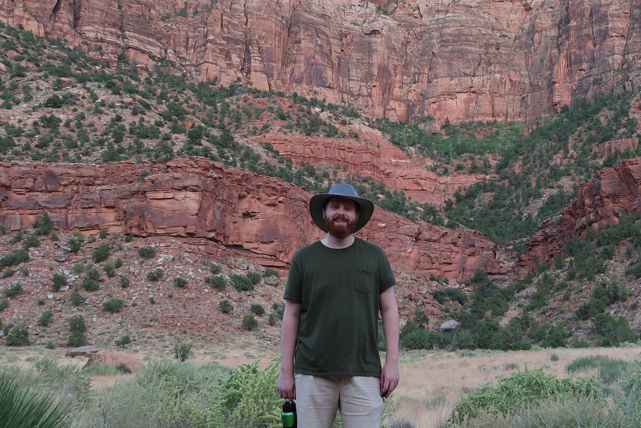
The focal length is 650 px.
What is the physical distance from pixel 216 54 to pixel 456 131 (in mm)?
26485

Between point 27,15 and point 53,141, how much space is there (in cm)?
2308

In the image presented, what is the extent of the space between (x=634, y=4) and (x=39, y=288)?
6129 centimetres

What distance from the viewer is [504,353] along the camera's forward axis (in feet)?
83.1

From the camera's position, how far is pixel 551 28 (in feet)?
238

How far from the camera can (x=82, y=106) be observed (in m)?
42.1

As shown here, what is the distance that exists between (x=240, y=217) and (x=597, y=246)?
21820 millimetres

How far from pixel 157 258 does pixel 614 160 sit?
1249 inches

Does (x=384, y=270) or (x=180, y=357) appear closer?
(x=384, y=270)

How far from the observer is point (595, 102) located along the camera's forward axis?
60.3 metres

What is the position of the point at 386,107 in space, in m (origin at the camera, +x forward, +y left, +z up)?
(75.88, -7.88, 12.46)

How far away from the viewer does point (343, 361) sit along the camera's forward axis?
406 cm

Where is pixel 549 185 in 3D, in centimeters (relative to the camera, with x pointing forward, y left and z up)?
(5455, -1993, 241)

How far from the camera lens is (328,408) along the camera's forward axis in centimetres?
416

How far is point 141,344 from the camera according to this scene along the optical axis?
29164 millimetres

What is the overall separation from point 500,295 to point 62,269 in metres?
26.8

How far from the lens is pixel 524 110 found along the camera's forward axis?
234 feet

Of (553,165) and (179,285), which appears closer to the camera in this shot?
(179,285)

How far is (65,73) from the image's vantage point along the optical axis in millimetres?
44701

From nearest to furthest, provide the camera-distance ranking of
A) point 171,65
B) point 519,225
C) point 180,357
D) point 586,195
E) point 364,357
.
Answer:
1. point 364,357
2. point 180,357
3. point 586,195
4. point 519,225
5. point 171,65

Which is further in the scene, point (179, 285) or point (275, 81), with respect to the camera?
point (275, 81)

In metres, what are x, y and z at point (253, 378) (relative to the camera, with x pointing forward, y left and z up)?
(6.19, 0.57, -1.48)

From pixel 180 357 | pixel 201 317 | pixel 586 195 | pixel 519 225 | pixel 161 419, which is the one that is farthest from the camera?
pixel 519 225
